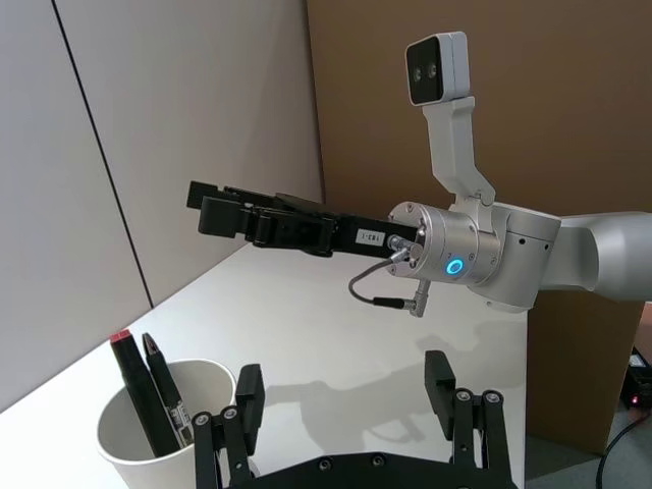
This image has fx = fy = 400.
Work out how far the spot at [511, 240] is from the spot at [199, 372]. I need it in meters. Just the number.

0.26

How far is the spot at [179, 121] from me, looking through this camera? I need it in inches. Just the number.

24

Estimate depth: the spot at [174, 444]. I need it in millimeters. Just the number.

287

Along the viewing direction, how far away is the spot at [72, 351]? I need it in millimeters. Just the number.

502

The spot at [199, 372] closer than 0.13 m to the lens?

No.

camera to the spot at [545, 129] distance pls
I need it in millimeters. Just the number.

737

